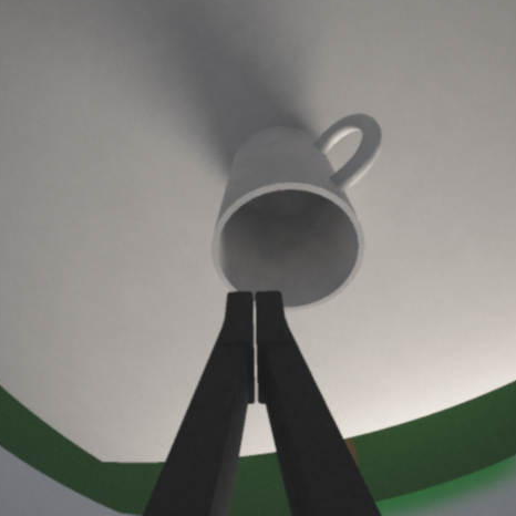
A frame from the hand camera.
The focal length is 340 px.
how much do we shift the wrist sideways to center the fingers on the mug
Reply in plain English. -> It comes to 1.2 in to the right.
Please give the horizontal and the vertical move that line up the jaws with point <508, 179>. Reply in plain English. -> About 8.8 in to the right and 1.2 in up.
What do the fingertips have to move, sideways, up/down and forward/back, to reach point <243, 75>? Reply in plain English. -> Roughly 0.2 in to the left, 3.6 in up and 5.5 in forward.
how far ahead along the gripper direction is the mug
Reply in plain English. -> The mug: 5.4 in.
